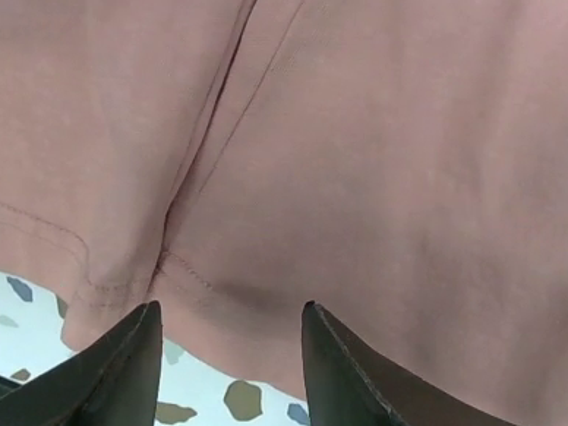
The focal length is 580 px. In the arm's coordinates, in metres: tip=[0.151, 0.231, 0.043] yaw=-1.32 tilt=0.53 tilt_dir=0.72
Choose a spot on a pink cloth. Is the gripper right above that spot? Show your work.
Pink cloth: pixel (397, 107)
Going straight down, the gripper lands at: (260, 263)
Offset right in the image ≈ 0.036 m
Offset up in the image ≈ 0.050 m
Image right, in the arm's axes = (cos(yaw), sin(yaw)) = (cos(-1.32), sin(-1.32)) = (0.248, -0.969)
Image up, in the arm's axes = (-sin(yaw), cos(yaw)) = (0.969, 0.248)
Move = offset right × image right + offset up × image up = 0.036 × (0.248, -0.969) + 0.050 × (0.969, 0.248) = (0.057, -0.022) m
Goal = tip + move = (0.151, 0.231) + (0.057, -0.022) = (0.208, 0.209) m
Distance to move = √(0.057² + (-0.022)²) = 0.061 m
Lined up (within 0.02 m)? 0.061 ≥ 0.02, so no
